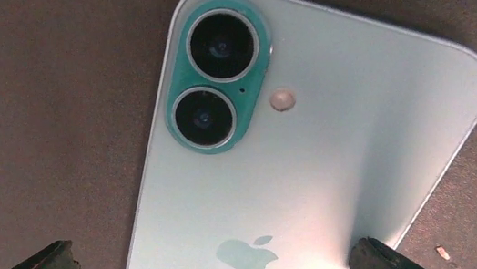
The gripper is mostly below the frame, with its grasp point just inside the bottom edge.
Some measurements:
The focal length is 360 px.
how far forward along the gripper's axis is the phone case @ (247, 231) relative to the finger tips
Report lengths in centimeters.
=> 0.7 centimeters along the approach axis.
